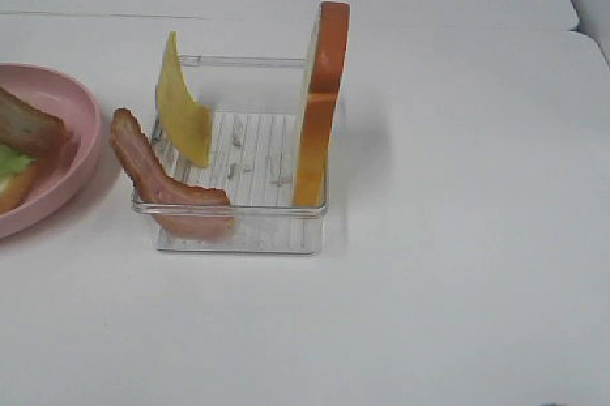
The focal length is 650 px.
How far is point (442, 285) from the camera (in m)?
0.456
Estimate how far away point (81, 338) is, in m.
0.421
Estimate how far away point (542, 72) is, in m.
0.627
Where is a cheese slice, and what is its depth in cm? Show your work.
Pixel: (327, 46)
Endpoints: (302, 101), (334, 106)
Apparent size = √((334 - 302)² + (106 - 101)²) = 32 px
Real size ≈ 2.1 cm
Distance = focal length × real size / apparent size = 650 × 2.1 / 32 = 42.7 cm
